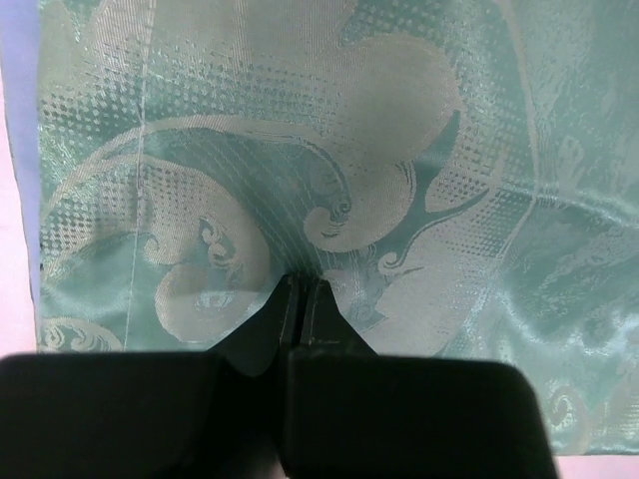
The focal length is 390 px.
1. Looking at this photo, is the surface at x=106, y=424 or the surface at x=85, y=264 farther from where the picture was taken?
The farther one is the surface at x=85, y=264.
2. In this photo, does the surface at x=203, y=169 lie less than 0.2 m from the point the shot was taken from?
yes
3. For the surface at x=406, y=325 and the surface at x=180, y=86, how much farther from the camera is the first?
Close to 0.047 m.
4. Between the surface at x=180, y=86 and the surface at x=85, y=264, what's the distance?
My estimate is 0.067 m.
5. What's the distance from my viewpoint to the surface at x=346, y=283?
The depth is 0.146 m.
